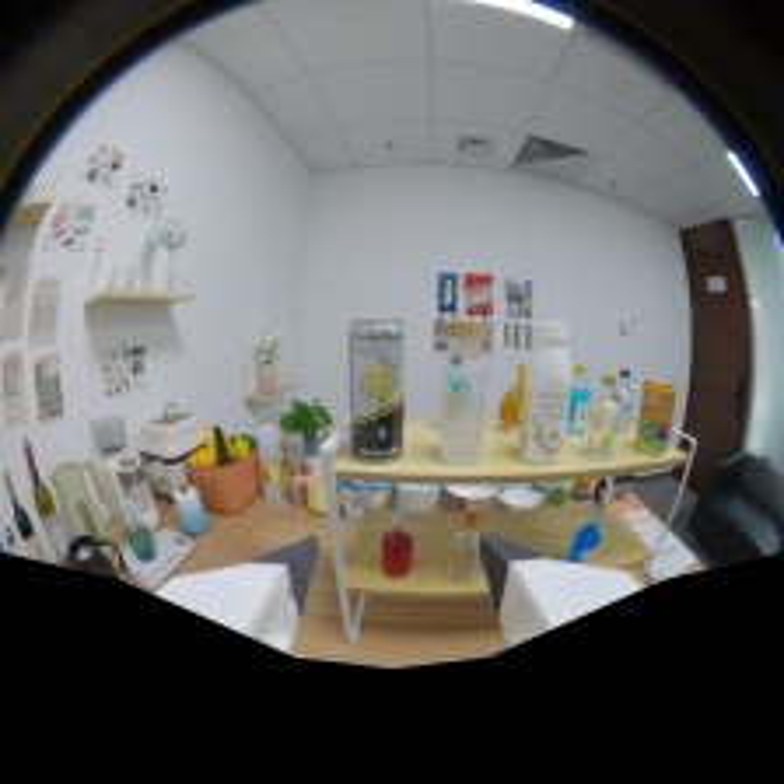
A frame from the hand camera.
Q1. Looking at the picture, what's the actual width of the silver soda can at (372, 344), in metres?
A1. About 0.047 metres, judging by the image.

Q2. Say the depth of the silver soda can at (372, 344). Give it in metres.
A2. Close to 0.281 metres.

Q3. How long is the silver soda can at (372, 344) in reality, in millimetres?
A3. I'd guess 137 millimetres.

